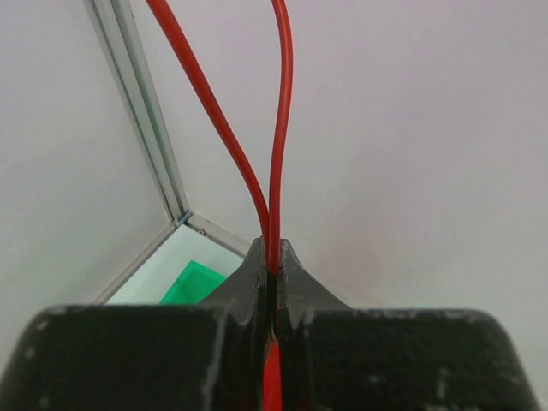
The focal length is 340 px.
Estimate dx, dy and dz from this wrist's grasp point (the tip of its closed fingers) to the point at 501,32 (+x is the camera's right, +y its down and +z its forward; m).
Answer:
(0.130, -0.118, 0.040)

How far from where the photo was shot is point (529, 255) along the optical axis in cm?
28.0

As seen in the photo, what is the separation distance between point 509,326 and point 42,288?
0.56 m

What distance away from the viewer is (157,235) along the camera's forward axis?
1.938ft

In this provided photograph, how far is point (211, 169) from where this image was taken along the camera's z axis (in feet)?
1.54

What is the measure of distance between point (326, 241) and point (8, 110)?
1.192 ft

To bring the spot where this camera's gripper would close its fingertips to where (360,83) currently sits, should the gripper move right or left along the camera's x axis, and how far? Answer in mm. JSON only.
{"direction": "right", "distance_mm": 67}

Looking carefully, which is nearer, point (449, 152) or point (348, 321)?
point (348, 321)

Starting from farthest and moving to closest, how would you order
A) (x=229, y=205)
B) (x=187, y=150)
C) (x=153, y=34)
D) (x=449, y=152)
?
(x=229, y=205) > (x=187, y=150) > (x=153, y=34) > (x=449, y=152)

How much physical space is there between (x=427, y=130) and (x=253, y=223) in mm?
311

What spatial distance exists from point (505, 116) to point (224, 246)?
44.0 centimetres

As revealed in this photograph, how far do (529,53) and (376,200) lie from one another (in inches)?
6.83

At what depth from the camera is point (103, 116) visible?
0.40 m

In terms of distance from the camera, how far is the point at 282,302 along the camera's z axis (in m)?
0.08

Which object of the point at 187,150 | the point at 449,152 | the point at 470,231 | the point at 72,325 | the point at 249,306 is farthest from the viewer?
the point at 187,150

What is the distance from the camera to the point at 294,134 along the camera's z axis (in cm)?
33.5

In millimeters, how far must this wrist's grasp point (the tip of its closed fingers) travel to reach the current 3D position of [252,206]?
332

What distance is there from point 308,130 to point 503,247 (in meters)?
0.20

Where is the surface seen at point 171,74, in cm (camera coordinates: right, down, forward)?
(-11.9, -15.1, 37.6)

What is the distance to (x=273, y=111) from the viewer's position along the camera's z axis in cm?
33.0

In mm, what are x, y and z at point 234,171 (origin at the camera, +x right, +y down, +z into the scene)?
(-56, -48, 442)

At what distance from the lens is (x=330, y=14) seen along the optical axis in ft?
0.77

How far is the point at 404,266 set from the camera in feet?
1.25

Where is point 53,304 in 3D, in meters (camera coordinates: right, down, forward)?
(-0.308, 0.133, 0.456)

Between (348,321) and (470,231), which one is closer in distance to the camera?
(348,321)

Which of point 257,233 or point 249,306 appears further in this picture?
point 257,233

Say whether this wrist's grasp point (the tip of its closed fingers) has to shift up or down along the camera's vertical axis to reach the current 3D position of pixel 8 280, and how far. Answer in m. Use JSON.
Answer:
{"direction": "down", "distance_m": 0.066}
